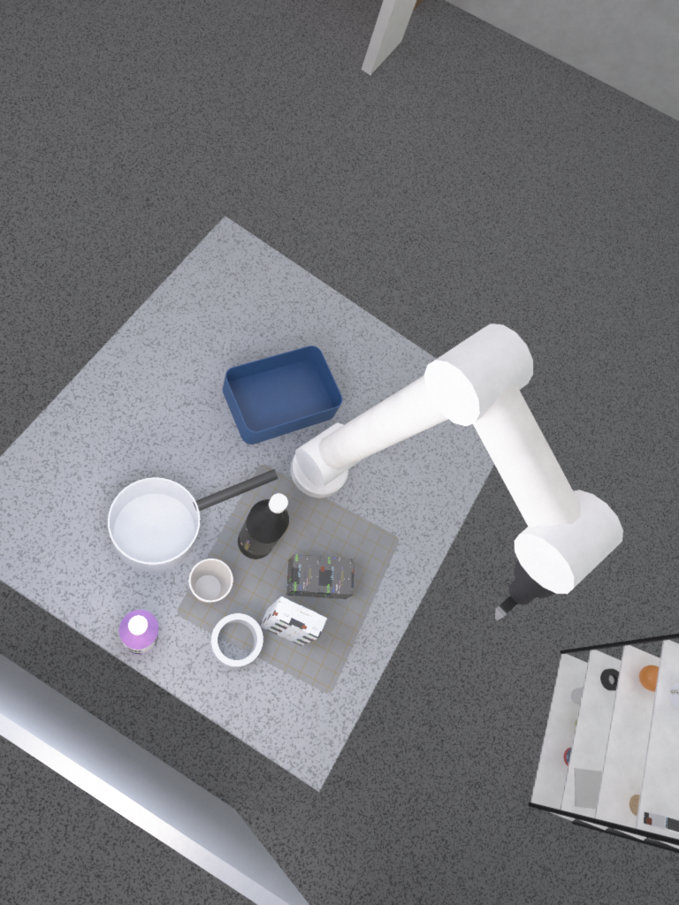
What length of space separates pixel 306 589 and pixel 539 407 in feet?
5.684

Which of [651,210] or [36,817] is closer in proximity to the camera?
[36,817]

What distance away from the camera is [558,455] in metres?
2.732

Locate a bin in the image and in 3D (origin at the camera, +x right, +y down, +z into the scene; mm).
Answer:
[281,394], at (-132, -132, 1567)

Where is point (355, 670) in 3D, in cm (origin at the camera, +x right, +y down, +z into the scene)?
(3.3, 44.4, 139.9)

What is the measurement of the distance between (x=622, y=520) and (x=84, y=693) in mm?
2036

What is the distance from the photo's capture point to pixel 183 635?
134.2 centimetres

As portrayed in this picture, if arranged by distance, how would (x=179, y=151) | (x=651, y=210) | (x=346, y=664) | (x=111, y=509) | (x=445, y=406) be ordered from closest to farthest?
(x=445, y=406)
(x=111, y=509)
(x=346, y=664)
(x=179, y=151)
(x=651, y=210)

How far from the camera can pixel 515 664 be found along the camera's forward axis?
2393mm

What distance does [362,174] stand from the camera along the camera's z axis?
2.982 m

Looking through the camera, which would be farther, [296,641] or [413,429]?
[296,641]

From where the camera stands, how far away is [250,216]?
2.763 meters

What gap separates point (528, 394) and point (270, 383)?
1.540 metres

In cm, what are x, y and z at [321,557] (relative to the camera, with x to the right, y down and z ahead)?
(-3.7, 21.3, 139.8)

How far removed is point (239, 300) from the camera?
5.338ft

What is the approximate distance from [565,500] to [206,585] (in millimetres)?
777

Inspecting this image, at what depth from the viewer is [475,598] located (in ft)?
8.002

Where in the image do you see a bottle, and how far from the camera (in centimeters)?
[263,527], 123.4 centimeters

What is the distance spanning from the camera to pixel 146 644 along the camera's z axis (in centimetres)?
118.1
